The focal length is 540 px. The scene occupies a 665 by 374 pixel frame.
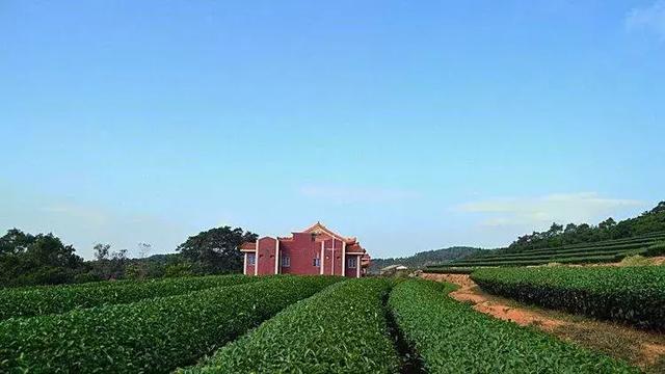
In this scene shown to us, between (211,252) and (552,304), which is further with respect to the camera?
(211,252)

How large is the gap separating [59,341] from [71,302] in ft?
28.1

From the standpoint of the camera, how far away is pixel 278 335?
6.90 m

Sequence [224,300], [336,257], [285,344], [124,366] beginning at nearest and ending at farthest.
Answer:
[285,344]
[124,366]
[224,300]
[336,257]

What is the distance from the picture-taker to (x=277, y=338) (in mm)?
6621

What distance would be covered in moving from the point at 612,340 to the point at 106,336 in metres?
9.98

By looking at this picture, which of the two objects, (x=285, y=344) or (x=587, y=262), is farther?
(x=587, y=262)

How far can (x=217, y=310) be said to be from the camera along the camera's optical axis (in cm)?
1238

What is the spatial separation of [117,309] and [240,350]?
5300mm

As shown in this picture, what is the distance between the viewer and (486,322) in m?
9.30

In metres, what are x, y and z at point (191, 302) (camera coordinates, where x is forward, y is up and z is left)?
(12.43, -2.68, 3.26)

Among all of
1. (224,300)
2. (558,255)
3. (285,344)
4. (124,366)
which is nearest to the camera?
(285,344)

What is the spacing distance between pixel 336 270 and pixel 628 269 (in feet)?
124

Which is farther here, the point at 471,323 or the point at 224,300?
the point at 224,300

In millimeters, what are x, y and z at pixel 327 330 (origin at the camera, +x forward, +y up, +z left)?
(6992, -1873, 61)

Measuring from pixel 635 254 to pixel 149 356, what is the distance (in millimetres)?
28504

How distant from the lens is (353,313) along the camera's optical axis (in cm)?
1009

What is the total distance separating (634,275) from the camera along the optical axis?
13.5 metres

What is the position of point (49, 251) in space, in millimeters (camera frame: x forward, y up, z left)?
(39406, -4763, 20768)

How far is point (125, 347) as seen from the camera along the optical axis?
306 inches

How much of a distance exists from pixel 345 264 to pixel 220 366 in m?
47.4

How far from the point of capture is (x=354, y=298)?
14531 mm

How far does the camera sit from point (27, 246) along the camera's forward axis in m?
41.5
